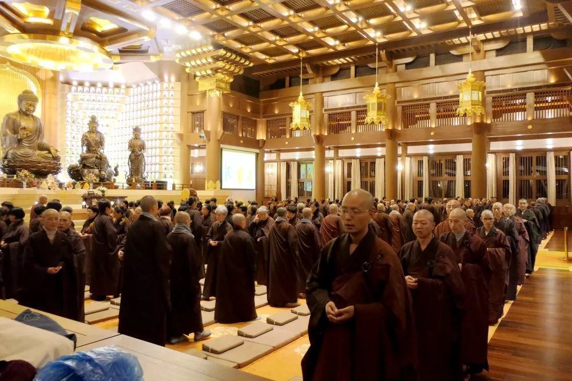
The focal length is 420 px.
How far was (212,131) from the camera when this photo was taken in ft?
55.8

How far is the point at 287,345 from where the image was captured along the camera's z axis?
4602 mm

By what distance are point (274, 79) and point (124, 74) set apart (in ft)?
22.5

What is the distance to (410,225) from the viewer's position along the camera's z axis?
8172 mm

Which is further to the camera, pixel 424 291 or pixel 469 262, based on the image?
pixel 469 262

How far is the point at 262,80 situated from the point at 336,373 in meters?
19.3

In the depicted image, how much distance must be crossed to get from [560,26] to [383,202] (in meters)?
8.37

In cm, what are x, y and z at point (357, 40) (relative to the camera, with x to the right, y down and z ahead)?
(273, -575, 1598)

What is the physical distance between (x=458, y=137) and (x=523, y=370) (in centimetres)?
1268

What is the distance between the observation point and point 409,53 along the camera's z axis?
54.5 ft

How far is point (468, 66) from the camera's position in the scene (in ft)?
50.3

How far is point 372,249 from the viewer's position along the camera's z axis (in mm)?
2314

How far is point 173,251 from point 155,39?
13067 millimetres

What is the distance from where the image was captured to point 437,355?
3135 millimetres

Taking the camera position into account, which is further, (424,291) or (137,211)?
(137,211)

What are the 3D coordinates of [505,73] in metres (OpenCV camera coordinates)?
(7.84, -4.17, 14.88)

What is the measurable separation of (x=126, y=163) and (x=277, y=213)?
1524 cm

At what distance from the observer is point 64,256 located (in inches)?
163

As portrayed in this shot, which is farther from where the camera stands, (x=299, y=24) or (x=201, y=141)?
(x=201, y=141)

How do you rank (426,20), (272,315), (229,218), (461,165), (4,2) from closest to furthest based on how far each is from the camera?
1. (272,315)
2. (229,218)
3. (4,2)
4. (426,20)
5. (461,165)

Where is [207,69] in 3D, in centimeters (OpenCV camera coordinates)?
(-305, -473, 1631)

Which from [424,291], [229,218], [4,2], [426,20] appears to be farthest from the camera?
[426,20]

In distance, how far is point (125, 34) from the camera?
14.0m
